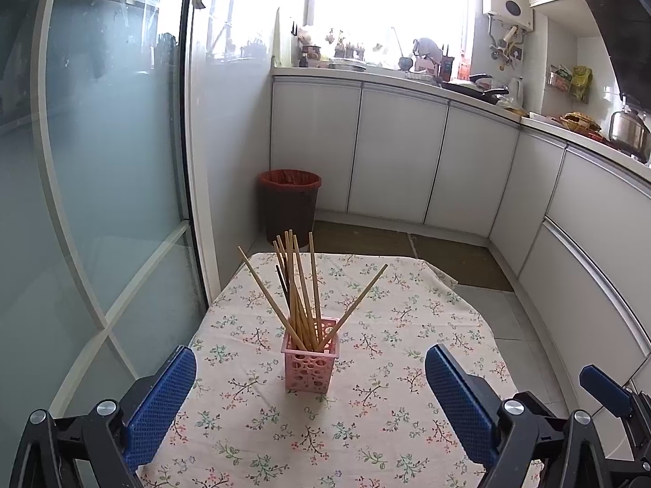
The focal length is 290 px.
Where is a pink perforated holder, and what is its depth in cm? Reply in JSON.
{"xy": [308, 371], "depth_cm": 39.4}
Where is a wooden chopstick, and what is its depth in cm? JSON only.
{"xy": [293, 334], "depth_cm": 39.5}
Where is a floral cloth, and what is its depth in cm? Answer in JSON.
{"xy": [257, 464], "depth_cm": 31.7}
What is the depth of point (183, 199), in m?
0.444
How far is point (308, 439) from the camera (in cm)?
35.6
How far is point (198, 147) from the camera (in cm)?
43.7
